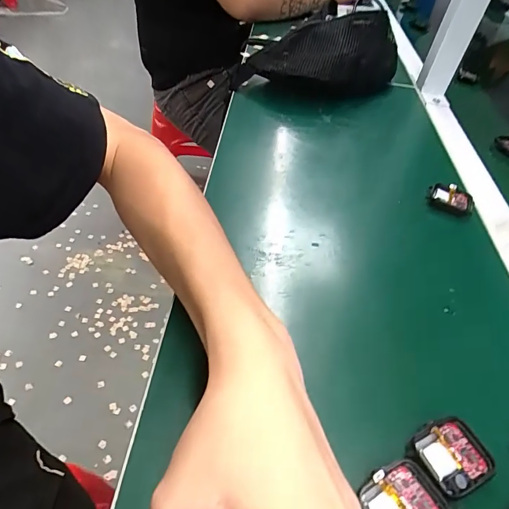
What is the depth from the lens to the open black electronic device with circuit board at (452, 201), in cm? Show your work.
Edge pixels: (427, 190), (473, 205)
Actual span parallel to the image plane ≈ 5.4 cm
Apparent span = √((473 − 427)² + (205 − 190)²) = 48 px
Focal length ≈ 380 px
Distance from the camera = focal length × actual span / apparent span = 380 × 5.4 / 48 = 42.8 cm
